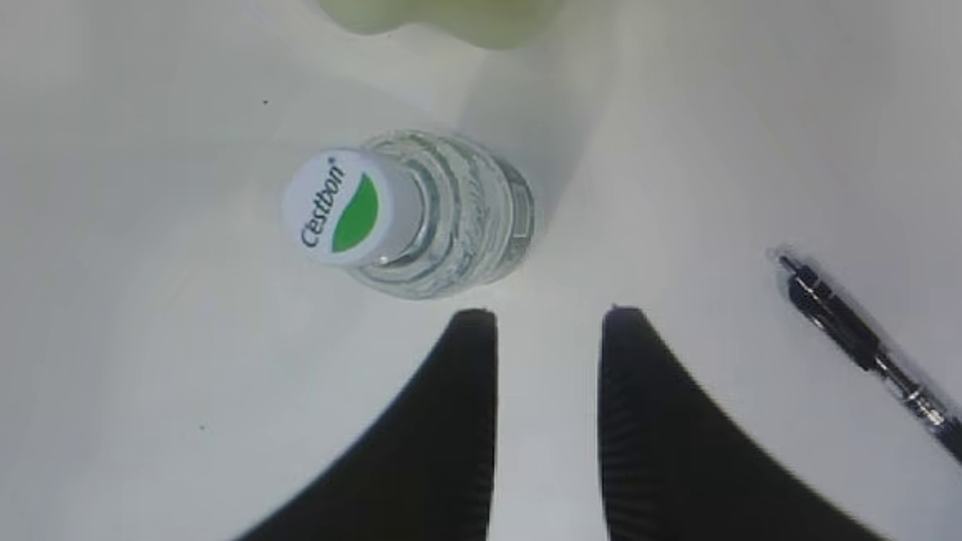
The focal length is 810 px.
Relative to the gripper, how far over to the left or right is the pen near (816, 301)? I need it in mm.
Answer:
Something like 118mm to the right.
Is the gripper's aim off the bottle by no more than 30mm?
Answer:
No
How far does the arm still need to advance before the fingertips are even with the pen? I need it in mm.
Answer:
About 204mm along the axis.
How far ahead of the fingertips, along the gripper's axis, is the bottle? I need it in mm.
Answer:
Roughly 105mm.
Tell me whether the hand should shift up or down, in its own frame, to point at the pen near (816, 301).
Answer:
Shift down.
